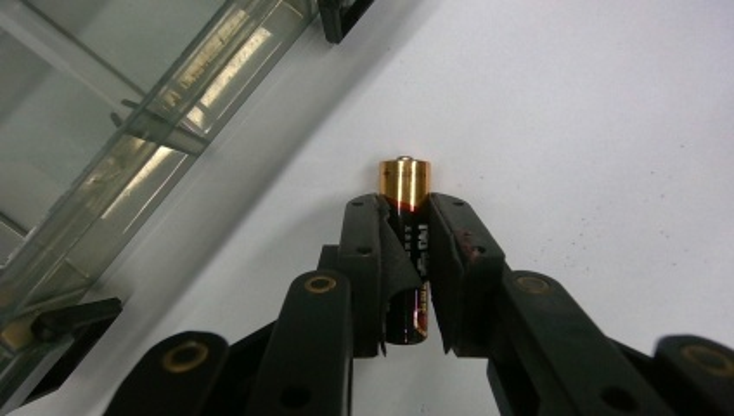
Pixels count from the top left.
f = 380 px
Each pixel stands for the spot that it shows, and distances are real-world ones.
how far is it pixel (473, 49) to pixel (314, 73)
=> 0.064 m.
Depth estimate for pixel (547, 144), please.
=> 0.148 m.
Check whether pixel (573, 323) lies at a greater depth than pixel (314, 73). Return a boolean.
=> False
